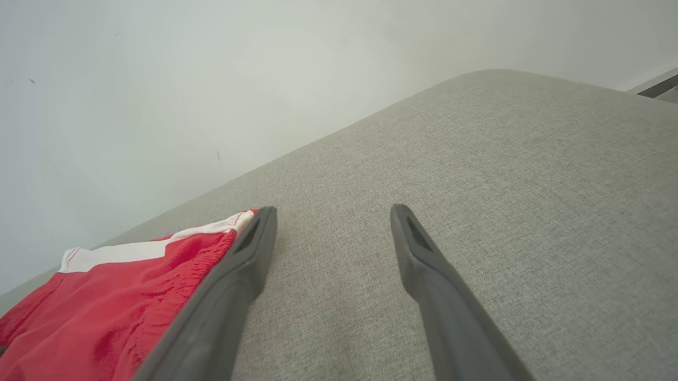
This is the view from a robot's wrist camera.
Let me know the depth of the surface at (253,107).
55.1 centimetres
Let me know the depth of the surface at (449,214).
19.6 centimetres
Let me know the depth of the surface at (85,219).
58.3 centimetres
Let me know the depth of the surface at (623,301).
12.0 centimetres
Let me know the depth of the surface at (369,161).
29.4 centimetres
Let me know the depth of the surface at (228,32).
49.5 centimetres
